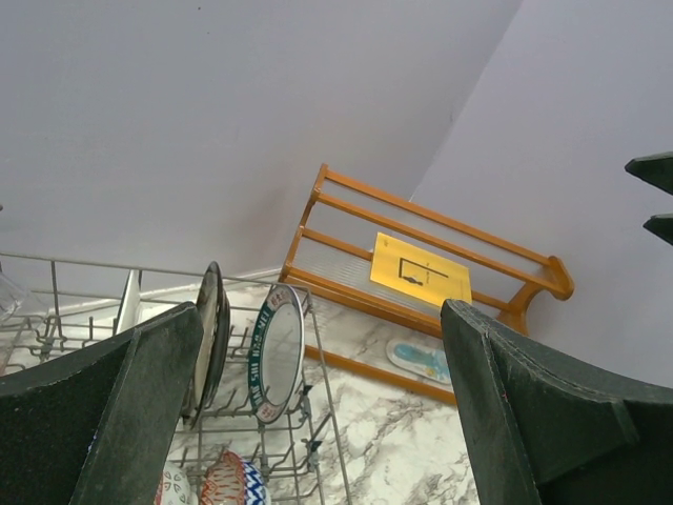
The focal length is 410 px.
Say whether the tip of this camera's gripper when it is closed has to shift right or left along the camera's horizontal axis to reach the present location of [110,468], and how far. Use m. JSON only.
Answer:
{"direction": "left", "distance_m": 0.043}

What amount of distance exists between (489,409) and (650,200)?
0.804 metres

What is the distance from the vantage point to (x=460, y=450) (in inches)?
29.74

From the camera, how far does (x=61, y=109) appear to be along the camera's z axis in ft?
1.615

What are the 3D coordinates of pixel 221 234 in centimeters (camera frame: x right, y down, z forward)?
(-22.6, -4.6, 78.2)

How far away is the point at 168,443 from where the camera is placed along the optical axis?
119mm

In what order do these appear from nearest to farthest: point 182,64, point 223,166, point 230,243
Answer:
point 182,64, point 223,166, point 230,243

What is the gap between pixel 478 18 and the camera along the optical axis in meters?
0.796

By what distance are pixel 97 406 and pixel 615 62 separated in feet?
2.996

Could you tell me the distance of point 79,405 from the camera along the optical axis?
7.9 centimetres

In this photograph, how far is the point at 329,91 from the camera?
2.320 ft

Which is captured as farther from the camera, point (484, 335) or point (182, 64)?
point (182, 64)

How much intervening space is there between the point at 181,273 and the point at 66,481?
0.736m

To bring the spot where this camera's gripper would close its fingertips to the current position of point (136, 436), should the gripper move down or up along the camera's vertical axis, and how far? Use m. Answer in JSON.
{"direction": "down", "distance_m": 0.026}

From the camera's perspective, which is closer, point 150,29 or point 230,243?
point 150,29

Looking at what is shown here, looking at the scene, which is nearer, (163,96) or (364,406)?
(163,96)

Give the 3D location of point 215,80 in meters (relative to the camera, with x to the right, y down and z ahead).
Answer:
(-0.177, -0.250, 0.578)

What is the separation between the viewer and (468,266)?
0.920 m

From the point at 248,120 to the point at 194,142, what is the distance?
93 mm

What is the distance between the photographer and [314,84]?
68.1 cm

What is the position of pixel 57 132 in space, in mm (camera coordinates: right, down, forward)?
(-351, -156, 505)

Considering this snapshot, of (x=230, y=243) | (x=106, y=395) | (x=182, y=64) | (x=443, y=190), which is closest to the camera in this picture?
(x=106, y=395)

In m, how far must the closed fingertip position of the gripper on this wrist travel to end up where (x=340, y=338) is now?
0.719

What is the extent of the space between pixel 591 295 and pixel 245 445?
27.40 inches

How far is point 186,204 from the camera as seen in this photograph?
690mm

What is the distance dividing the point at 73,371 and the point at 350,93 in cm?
73.2

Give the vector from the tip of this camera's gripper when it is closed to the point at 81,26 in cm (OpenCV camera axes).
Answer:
(-27.9, -27.4, 30.2)
